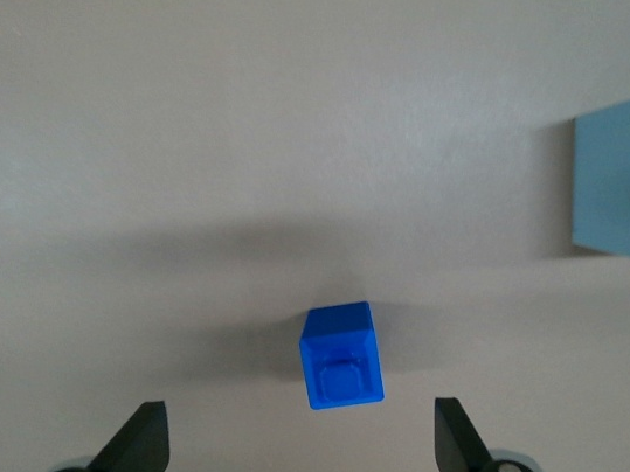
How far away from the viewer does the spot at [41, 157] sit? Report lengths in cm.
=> 33.1 centimeters.
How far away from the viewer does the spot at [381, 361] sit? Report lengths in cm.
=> 33.4 centimeters.
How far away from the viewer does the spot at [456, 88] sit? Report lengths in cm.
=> 30.8 centimeters.
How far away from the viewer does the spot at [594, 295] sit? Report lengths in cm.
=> 31.8 centimeters.
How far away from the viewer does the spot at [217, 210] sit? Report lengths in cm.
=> 32.8 centimeters.
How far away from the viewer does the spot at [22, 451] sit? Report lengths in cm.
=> 35.9 centimeters.
